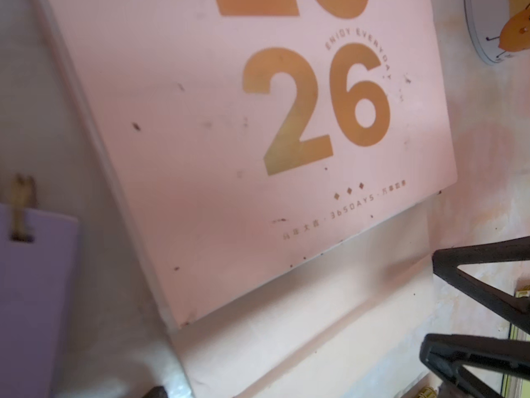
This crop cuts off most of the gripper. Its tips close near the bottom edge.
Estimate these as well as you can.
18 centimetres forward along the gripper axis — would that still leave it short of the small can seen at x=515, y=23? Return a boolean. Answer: false
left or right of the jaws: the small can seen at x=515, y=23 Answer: right
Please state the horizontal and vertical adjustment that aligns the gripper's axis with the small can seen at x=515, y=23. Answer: right by 13.2 centimetres; up by 12.1 centimetres
